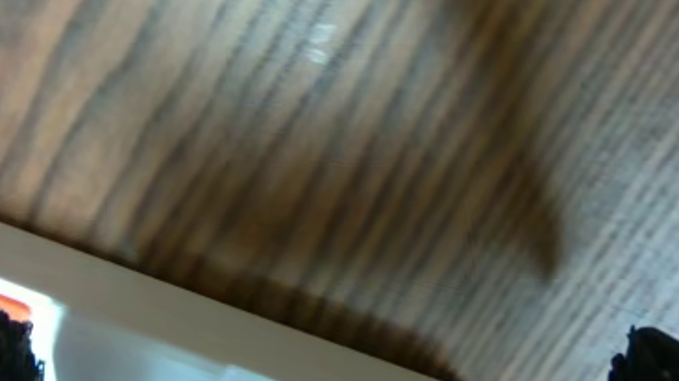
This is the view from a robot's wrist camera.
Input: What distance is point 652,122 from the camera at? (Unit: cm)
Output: 10.6 cm.
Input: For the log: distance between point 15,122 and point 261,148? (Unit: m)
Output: 0.052 m.
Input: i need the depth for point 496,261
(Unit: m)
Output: 0.118 m.
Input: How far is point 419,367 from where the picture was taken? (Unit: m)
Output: 0.128 m.
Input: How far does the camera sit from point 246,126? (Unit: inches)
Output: 4.5 in.
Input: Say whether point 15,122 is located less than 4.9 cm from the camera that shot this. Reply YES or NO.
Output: NO.
